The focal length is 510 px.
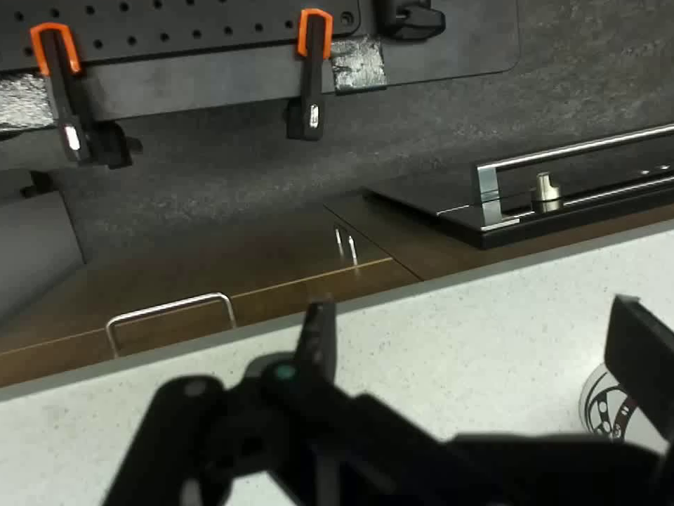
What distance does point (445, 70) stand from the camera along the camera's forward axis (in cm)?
49.5

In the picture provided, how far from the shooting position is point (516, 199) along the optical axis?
65.9 cm

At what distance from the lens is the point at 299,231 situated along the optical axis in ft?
2.958

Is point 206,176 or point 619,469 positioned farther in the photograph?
point 206,176

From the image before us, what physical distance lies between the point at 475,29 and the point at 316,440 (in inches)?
19.33

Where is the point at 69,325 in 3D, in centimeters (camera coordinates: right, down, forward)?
(-31.3, 8.5, 62.9)

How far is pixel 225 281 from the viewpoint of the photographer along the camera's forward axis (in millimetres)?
662

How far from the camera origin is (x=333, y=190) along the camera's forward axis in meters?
1.325

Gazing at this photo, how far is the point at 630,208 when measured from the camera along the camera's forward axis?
55.5 centimetres

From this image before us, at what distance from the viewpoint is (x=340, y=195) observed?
1.327m

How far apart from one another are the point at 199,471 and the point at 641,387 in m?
0.116

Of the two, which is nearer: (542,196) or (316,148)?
(542,196)

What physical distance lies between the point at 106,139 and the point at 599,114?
51.51 inches

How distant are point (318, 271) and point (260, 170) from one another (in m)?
0.739

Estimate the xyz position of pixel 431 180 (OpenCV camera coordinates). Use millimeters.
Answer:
(190, -145, 1024)

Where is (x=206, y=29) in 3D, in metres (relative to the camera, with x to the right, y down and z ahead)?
(-0.110, -0.188, 0.444)

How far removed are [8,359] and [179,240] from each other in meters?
0.595

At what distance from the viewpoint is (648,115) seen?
4.568 feet

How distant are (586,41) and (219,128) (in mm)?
980

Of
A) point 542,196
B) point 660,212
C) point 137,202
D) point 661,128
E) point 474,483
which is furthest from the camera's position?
point 137,202

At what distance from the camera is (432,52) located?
492mm

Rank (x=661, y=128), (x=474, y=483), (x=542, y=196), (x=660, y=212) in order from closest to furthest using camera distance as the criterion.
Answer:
1. (x=474, y=483)
2. (x=660, y=212)
3. (x=542, y=196)
4. (x=661, y=128)
